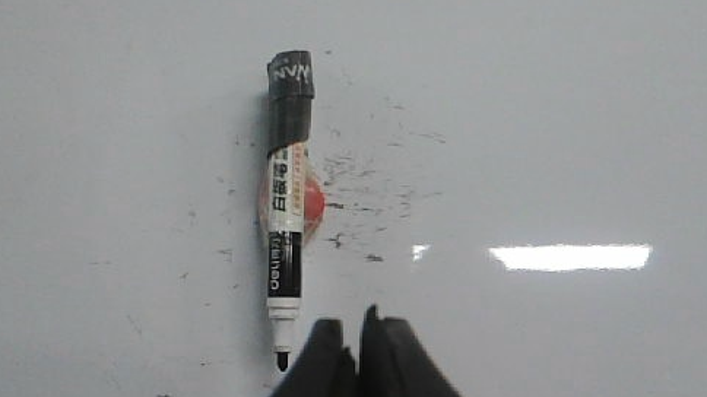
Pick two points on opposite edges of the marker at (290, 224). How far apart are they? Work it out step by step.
Real size ≈ 13.0 cm
Endpoints: (290, 51), (290, 351)
Apparent size = 351 − 51 = 300 px
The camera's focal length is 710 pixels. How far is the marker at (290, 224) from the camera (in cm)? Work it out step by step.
Depth = focal length × real size ÷ apparent size = 710 × 13.0 ÷ 300 = 30.8 cm
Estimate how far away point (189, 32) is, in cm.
34.6
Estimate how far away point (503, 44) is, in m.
0.348
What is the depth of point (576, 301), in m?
0.332
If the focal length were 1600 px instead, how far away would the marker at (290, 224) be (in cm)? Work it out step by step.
Depth = focal length × real size ÷ apparent size = 1600 × 13.0 ÷ 300 = 69.3 cm
